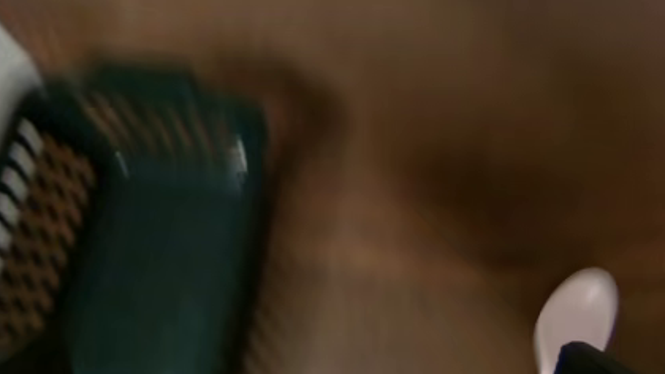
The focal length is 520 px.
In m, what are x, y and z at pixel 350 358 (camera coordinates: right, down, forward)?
(0.009, 0.091, 0.272)

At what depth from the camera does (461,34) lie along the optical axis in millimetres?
326

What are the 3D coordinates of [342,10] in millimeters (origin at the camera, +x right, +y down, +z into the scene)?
(6, -116, 338)

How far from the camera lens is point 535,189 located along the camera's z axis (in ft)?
0.961

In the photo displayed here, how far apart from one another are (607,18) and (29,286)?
0.369m

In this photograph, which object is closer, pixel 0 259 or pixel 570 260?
pixel 0 259

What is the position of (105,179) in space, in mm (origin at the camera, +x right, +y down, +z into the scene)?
(-138, -4, 304)

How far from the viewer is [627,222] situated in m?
0.284

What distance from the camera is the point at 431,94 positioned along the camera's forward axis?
315mm

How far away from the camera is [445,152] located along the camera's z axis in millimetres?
303

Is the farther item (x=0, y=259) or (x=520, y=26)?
(x=520, y=26)

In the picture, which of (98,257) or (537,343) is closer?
(537,343)

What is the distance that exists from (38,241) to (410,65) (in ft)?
0.777

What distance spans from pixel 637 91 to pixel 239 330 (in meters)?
0.266

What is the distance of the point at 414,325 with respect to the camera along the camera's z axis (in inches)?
10.82

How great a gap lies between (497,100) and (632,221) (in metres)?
0.098

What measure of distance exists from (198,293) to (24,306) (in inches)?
3.55

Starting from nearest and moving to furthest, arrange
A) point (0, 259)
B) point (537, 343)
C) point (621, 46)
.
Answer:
point (0, 259) < point (537, 343) < point (621, 46)

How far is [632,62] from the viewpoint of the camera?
0.312 meters

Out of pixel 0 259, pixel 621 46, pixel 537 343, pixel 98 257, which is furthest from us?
pixel 621 46

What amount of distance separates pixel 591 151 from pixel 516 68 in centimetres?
6.5

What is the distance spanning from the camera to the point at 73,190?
0.283 meters

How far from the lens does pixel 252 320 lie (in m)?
0.281
